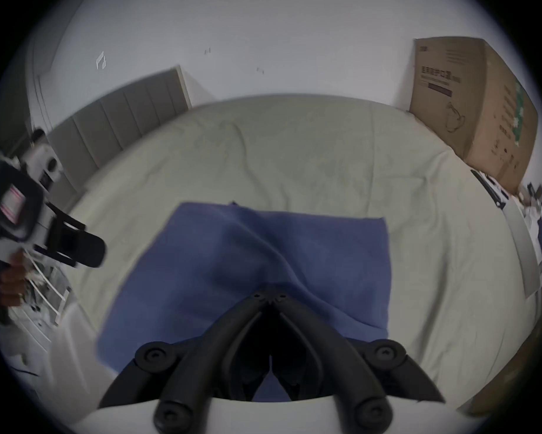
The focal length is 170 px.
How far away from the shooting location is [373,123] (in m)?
0.40

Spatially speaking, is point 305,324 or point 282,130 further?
point 282,130

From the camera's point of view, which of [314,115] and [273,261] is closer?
[273,261]

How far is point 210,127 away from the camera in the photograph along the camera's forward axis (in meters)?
0.46

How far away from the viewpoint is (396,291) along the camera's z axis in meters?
0.12

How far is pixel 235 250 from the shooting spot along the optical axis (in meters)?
0.12

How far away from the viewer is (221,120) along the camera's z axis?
50.8cm

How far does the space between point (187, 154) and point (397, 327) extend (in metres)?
0.47

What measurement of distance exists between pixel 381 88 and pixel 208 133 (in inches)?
38.36

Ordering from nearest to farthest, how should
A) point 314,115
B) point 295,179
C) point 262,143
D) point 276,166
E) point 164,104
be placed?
1. point 295,179
2. point 276,166
3. point 262,143
4. point 314,115
5. point 164,104

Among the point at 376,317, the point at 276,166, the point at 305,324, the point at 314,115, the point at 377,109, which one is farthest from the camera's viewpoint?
the point at 377,109

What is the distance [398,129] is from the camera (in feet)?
1.25

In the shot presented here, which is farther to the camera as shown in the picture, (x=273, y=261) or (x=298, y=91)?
(x=298, y=91)

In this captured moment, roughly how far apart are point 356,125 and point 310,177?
305mm

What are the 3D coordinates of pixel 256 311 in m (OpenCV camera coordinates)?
(-0.007, 0.047, 0.075)

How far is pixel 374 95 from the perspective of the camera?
676 millimetres

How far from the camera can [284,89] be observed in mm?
812

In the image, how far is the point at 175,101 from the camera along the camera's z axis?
2.711 ft

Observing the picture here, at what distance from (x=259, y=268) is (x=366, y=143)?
0.35m

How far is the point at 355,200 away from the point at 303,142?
0.18 meters

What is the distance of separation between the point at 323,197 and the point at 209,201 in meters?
0.15

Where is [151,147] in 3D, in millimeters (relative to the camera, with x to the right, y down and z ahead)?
(-422, -245, 458)

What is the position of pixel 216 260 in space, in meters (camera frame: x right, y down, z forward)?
(-0.040, 0.032, 0.116)
